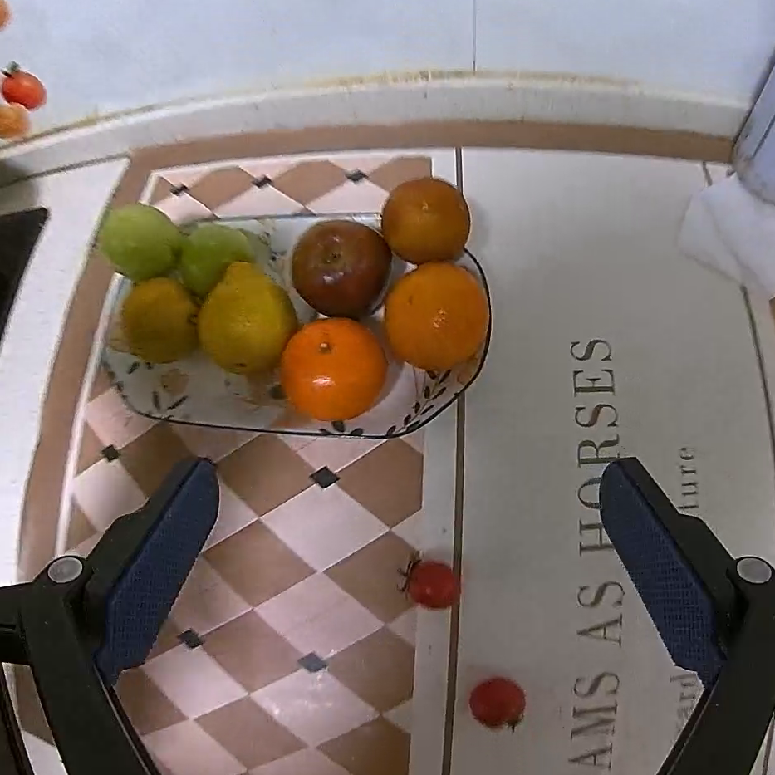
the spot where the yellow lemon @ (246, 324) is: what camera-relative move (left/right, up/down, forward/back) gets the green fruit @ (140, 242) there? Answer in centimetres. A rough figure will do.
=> right 9 cm, down 6 cm, back 3 cm
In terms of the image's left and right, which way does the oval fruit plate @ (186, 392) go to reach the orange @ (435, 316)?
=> right
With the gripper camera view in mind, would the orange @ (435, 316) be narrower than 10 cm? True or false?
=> true
